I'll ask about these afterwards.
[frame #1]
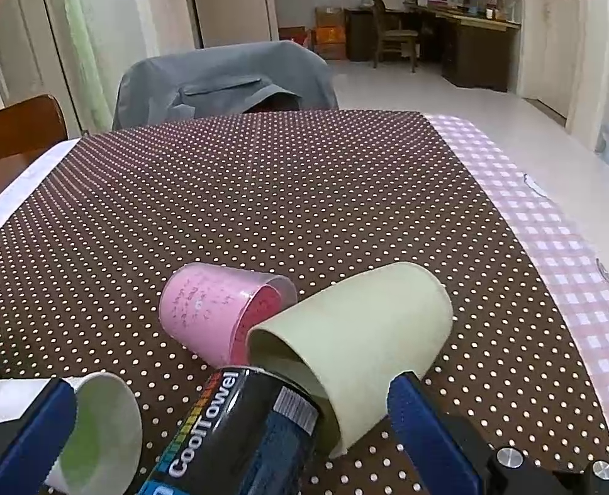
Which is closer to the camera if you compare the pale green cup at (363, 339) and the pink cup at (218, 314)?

the pale green cup

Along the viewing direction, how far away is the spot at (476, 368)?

24.7 centimetres

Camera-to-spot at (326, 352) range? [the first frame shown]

17.8 centimetres

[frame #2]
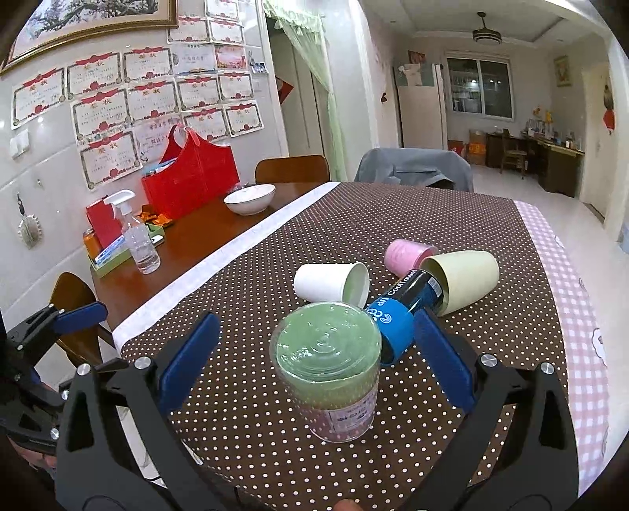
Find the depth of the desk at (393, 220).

56.3 centimetres

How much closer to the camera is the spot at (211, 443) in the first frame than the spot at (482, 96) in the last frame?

290.1 centimetres

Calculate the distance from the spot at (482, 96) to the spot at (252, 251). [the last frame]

500.2 centimetres

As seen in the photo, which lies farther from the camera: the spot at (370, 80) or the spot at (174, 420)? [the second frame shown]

the spot at (370, 80)

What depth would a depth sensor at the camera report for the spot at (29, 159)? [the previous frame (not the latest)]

58.9 centimetres

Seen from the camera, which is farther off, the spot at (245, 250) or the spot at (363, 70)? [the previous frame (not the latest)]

the spot at (363, 70)

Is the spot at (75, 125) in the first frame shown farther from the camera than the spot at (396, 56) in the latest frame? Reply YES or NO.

NO

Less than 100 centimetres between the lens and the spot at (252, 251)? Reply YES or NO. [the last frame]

YES

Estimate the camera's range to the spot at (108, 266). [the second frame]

55.0 centimetres

